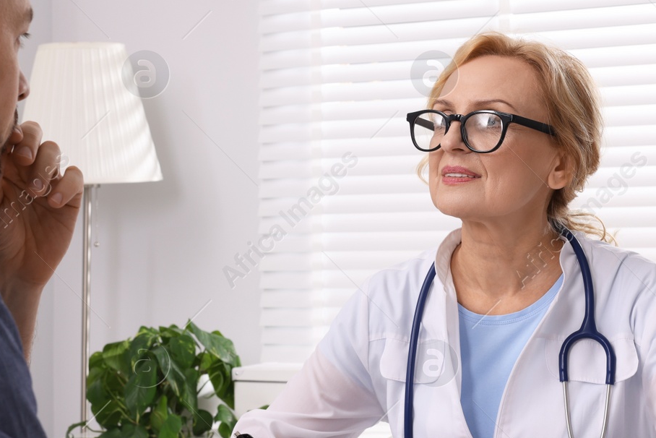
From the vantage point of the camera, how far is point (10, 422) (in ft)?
2.27

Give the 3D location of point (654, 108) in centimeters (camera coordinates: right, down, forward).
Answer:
(98, -33, 278)

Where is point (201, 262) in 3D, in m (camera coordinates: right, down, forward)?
(-0.44, 0.15, 3.18)

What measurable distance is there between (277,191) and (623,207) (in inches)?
43.6

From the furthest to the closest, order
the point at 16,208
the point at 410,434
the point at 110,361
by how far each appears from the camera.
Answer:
the point at 110,361, the point at 410,434, the point at 16,208

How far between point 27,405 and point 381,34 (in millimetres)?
2461

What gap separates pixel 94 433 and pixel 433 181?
153 centimetres

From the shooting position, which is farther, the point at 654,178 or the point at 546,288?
the point at 654,178

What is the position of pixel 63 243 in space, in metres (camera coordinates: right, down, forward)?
(-0.40, 0.04, 1.37)

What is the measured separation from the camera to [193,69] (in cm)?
319

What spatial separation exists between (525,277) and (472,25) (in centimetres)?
133

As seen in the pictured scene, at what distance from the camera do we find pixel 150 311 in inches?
127

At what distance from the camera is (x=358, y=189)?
3024 mm

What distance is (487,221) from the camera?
1.81m

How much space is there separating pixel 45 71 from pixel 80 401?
112 cm

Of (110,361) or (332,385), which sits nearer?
(332,385)

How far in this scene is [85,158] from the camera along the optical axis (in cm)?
278

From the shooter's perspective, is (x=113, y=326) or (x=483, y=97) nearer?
(x=483, y=97)

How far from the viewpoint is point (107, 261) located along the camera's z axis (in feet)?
10.7

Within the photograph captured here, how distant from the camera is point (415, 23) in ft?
9.82

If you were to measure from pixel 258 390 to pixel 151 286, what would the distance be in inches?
30.0

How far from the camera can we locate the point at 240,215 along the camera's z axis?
313 cm

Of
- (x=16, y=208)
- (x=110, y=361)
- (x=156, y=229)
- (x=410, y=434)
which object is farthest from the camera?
(x=156, y=229)
